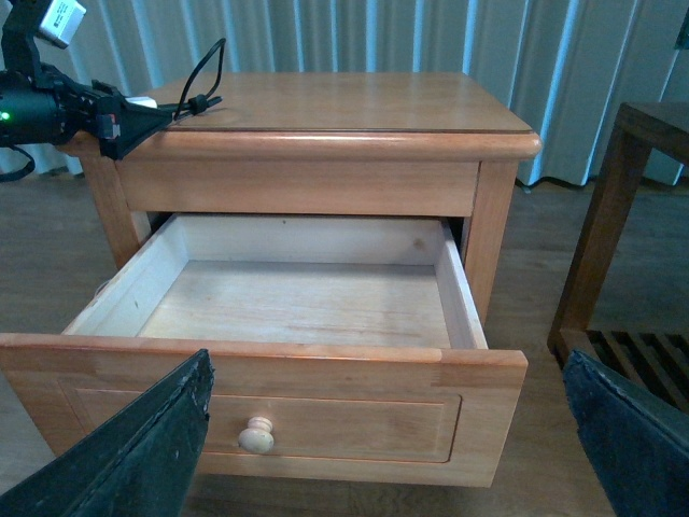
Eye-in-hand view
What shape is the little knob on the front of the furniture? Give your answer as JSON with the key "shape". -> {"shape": "round"}
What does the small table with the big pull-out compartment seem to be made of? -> Wood
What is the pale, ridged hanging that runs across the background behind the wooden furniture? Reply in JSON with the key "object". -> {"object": "curtain"}
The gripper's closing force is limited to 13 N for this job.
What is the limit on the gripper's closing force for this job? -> 13 N
how far away is the open drawer seen at (301, 303) from the camera in this shot
In inches, please. Roughly is fine. Just the number. -> 20
Between point (638, 293) and point (413, 466), what's closest to the camera? -> point (413, 466)
Given point (382, 63) and point (387, 195), return the one farther from the camera. -> point (382, 63)
